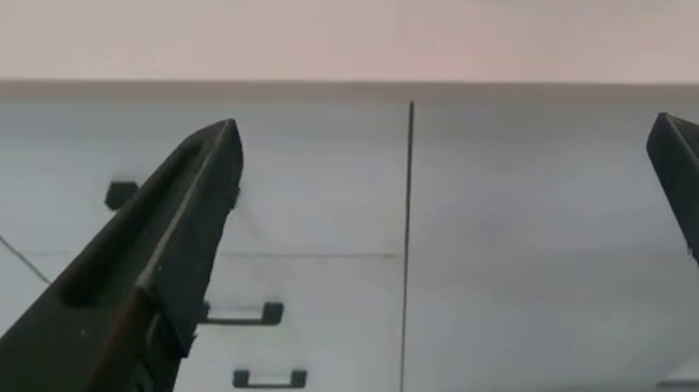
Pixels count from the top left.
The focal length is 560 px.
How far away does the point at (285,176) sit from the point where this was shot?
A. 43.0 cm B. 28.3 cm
A
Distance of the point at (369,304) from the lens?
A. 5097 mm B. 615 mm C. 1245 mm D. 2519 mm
B
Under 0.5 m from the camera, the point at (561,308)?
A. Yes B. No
B
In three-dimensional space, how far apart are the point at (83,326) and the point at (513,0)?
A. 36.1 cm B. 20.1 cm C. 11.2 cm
A
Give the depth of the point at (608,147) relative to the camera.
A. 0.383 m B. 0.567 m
A
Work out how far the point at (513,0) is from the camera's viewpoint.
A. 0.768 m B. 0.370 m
B
